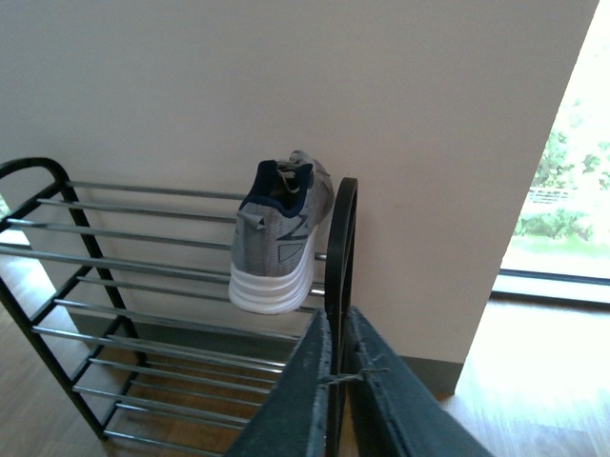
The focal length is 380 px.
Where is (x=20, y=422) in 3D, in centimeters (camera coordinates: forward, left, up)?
(85.7, 64.8, -43.2)

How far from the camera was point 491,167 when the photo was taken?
0.516 metres

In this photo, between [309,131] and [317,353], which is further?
[309,131]

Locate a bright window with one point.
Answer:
[562, 191]

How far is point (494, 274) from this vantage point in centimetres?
62.4

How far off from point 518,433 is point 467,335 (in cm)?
26.8

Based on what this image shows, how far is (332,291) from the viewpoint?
0.399 metres

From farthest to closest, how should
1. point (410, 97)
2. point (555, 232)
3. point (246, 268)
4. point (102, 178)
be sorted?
1. point (555, 232)
2. point (102, 178)
3. point (410, 97)
4. point (246, 268)

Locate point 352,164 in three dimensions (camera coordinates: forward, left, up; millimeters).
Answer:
(538, -67, 97)

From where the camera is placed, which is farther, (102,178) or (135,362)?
(135,362)

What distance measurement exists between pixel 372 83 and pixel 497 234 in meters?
0.302

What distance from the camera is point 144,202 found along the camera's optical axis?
0.633m

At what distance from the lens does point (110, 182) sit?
2.052 feet

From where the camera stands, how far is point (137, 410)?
869mm

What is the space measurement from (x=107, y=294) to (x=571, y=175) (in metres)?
1.173

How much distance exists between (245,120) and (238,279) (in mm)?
259

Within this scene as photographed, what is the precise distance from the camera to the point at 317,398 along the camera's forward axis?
67 millimetres

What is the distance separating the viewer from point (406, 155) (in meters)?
0.521
